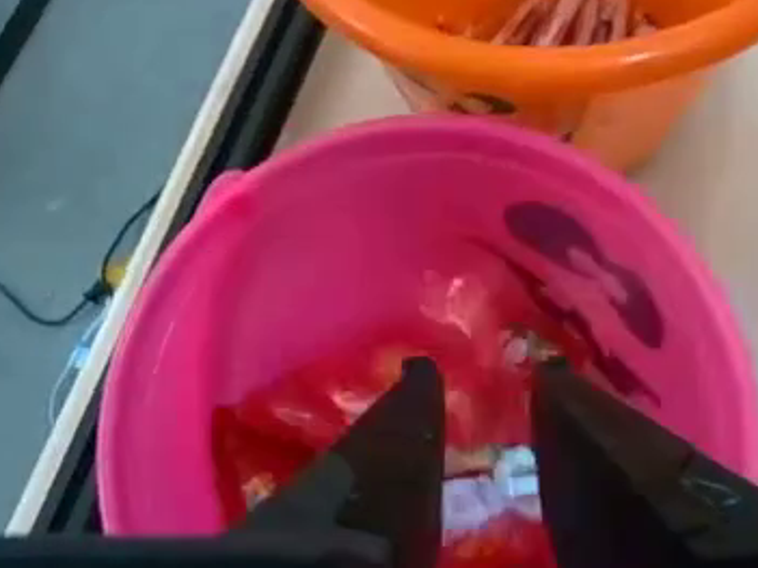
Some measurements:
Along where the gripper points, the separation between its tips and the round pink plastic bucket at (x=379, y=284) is 12.1 centimeters.
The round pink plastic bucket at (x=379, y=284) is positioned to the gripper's left.
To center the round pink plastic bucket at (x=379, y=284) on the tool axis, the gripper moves 2.6 centimeters to the left and 2.9 centimeters down.
